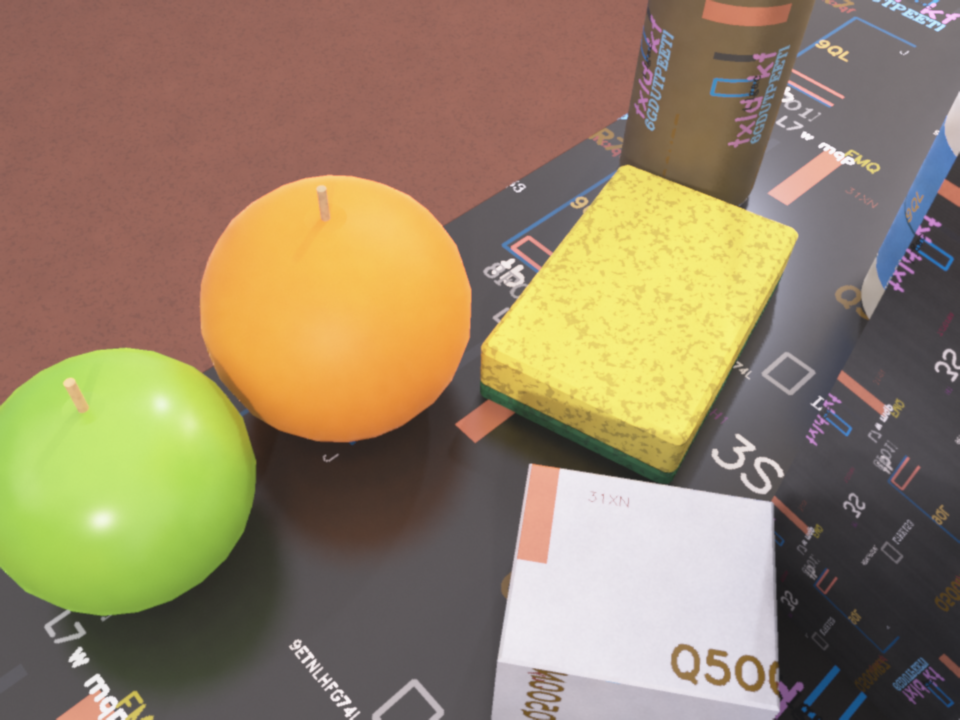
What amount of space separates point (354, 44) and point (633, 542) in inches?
60.42

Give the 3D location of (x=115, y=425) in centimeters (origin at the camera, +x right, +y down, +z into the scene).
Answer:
(-8.5, 1.5, 21.5)

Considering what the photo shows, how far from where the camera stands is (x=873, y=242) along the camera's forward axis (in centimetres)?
34.9

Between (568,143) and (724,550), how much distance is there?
1299 mm

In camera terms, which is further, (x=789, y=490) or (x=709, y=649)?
(x=789, y=490)

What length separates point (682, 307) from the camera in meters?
0.29

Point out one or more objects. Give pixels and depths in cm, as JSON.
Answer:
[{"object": "sponge", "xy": [637, 321], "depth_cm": 28.9}]

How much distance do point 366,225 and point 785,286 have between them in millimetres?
166

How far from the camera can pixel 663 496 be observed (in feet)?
0.76

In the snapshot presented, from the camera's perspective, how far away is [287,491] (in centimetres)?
27.6

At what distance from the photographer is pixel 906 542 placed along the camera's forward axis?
0.20 m

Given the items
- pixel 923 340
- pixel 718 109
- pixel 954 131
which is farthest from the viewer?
pixel 718 109

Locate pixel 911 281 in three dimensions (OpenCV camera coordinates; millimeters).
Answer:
(78, -14, 168)

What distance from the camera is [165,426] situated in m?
0.22

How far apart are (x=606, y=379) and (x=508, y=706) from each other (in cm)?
9.8

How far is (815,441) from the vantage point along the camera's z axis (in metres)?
0.21

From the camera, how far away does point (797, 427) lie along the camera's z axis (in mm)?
295

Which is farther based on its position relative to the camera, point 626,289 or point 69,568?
point 626,289
